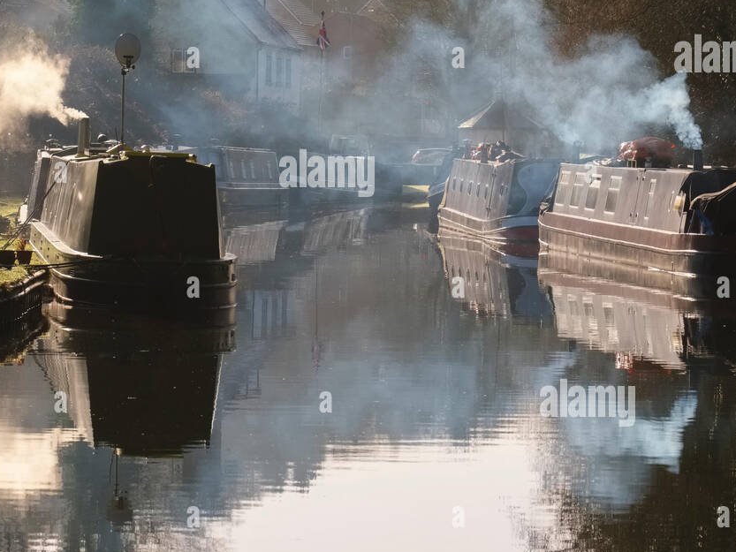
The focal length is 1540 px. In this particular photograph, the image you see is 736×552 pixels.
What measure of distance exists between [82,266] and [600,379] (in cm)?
749

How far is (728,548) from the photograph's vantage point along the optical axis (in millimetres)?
9359

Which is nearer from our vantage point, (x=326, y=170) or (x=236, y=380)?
(x=236, y=380)

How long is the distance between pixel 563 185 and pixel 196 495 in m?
27.3

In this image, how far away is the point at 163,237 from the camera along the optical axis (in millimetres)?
20306

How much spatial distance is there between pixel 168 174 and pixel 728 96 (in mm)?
22801

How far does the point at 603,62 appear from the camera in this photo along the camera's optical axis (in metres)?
45.7

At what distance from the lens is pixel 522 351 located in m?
18.7

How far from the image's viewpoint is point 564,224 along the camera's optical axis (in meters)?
35.5

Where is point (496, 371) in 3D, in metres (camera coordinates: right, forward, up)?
(1.41, 17.07, -1.05)

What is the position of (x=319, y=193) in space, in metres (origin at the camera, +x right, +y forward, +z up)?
(-1.91, 60.67, 3.23)

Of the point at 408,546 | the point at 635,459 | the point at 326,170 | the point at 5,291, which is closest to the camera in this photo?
the point at 408,546

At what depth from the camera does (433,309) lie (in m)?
23.7

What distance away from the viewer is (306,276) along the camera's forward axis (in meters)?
28.9

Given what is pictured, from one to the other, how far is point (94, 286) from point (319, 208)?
37123 millimetres

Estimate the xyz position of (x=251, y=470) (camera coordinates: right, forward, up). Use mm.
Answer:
(-861, 11429, -1432)

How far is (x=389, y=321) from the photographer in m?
22.0

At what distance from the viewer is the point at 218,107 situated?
59.1 meters

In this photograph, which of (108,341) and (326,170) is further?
(326,170)

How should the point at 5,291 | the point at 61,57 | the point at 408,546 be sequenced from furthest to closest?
the point at 61,57 → the point at 5,291 → the point at 408,546

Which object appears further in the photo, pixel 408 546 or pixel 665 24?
pixel 665 24

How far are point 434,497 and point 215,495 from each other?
1.50 meters

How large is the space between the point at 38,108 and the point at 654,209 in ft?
67.8
